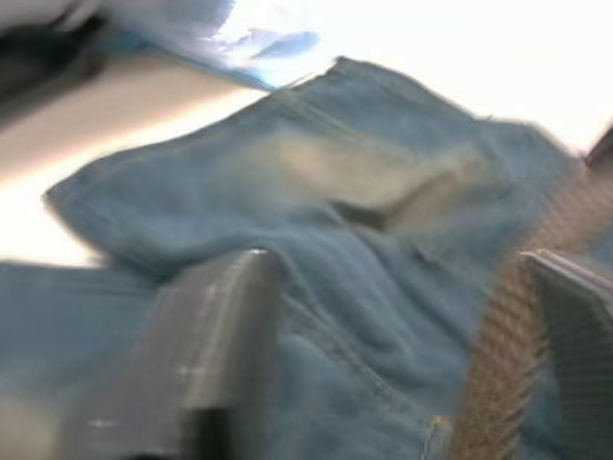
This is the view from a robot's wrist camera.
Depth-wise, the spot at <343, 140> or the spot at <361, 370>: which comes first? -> spot at <361, 370>
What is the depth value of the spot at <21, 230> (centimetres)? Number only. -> 40.6
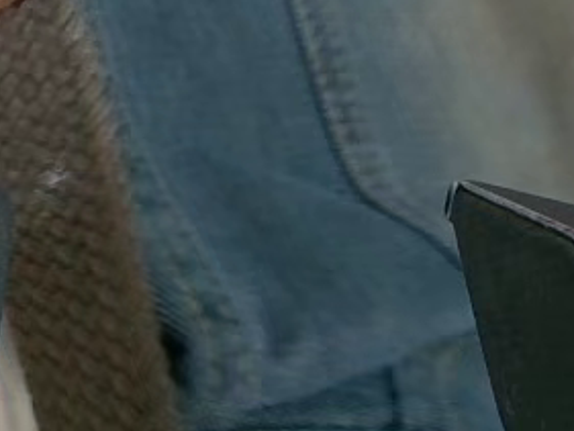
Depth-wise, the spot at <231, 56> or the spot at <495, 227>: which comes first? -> spot at <495, 227>
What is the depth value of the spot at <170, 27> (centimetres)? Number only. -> 17.0
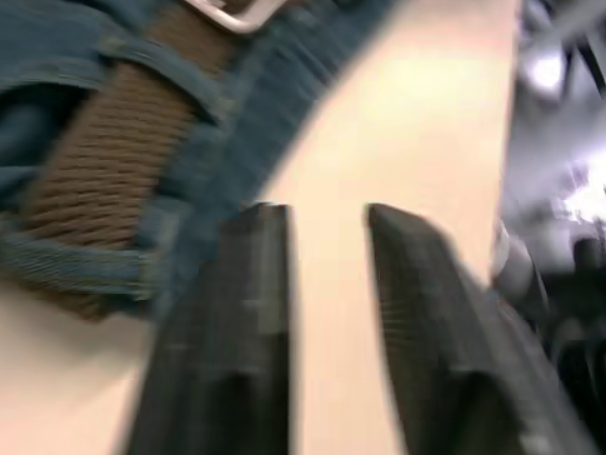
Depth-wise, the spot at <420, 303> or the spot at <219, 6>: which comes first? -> spot at <420, 303>
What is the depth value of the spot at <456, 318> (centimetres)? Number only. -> 6.3
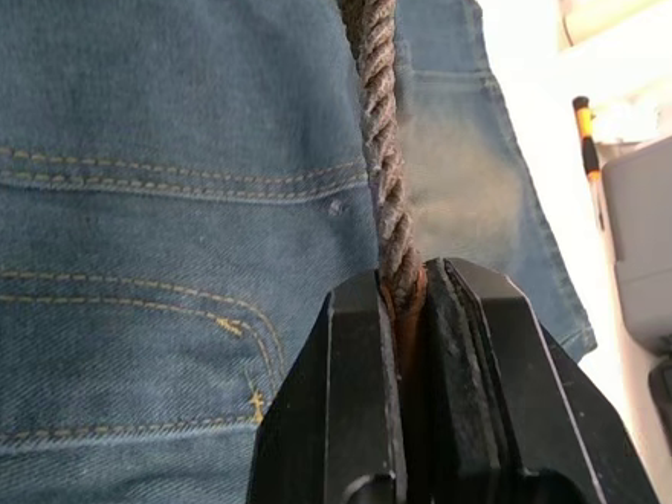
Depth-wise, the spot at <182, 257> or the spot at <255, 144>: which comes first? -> spot at <182, 257>
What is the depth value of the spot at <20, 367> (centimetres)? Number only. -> 15.2
